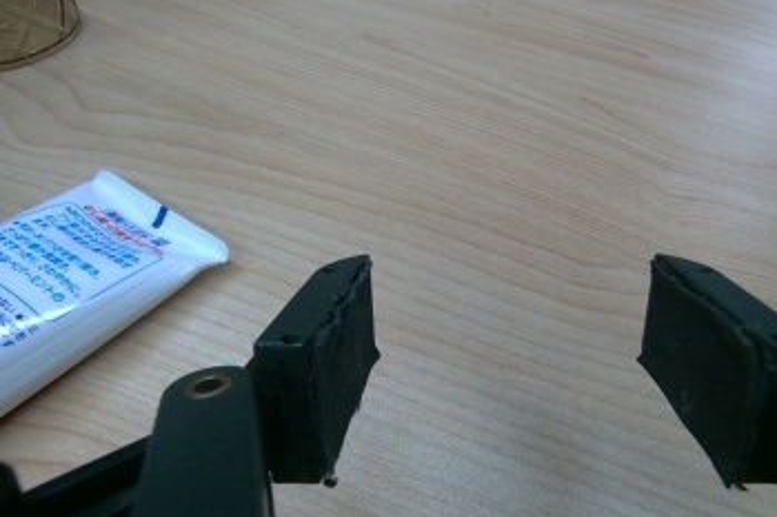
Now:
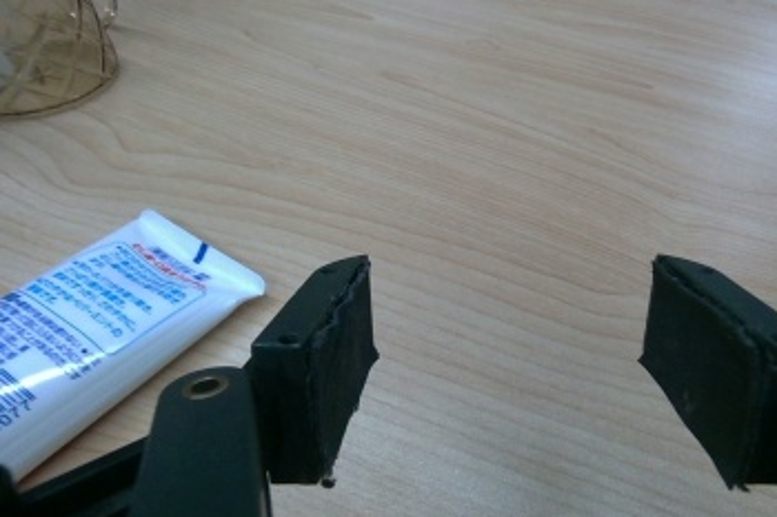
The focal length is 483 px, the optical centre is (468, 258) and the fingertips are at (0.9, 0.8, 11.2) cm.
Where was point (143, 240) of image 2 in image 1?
[96, 202]
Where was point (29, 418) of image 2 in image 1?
out of view
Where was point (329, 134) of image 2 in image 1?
[305, 97]
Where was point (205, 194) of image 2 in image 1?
[168, 156]
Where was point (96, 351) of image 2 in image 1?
[33, 317]
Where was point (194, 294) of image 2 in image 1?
[149, 258]
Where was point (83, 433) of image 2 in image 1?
[22, 405]
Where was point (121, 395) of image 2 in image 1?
[65, 366]
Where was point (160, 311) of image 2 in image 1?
[109, 276]
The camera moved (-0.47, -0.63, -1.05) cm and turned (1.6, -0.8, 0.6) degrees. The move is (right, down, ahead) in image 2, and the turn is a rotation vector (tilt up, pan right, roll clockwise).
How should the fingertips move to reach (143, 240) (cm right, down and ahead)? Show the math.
Same point in image 1: (96, 202)
Lens distortion: small
Corrected for the turn = (96, 202) rotated by (-1.6, 0.8, -0.6) degrees = (107, 220)
Disparity in x = 107 - 143 = -36 px
Pixels from centre = 107 - 468 = -361 px
Depth = (focal length · move right - pixels from centre · move ahead) / disparity = (483 · (-0.47) - (-361) · (-1.05)) / (-36) = (-227.01 - 379.05) / (-36) = -606.06 / (-36) = 16.8 cm
Right of the camera = (x - centre x) · depth / focal length = (143 - 468) · 16.8 / 483 = -11.3 cm
Down from the camera = (y - centre y) · depth / focal length = (240 - 258) · 16.8 / 483 = -0.6 cm
From the fingertips = (right, down, depth) - fingertips = (-11.3, -0.6, 16.8) - (0.9, 0.8, 11.2) = (-12.2, -1.4, 5.6) cm
Would the fingertips close on that exact spot? no
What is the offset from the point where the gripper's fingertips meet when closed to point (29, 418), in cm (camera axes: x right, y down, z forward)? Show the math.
Same point in image 1: out of view, so can't triangulate
Estimated depth ≈ 12.0 cm
Right of the camera = (x - centre x) · depth / focal length = (29 - 468) · 12.0 / 483 = -10.9 cm
Down from the camera = (y - centre y) · depth / focal length = (418 - 258) · 12.0 / 483 = 4.0 cm
From the fingertips = (right, down, depth) - fingertips = (-10.9, 4.0, 12.0) - (0.9, 0.8, 11.2) = (-11.8, 3.2, 0.8) cm
Would the fingertips close on that exact spot? no
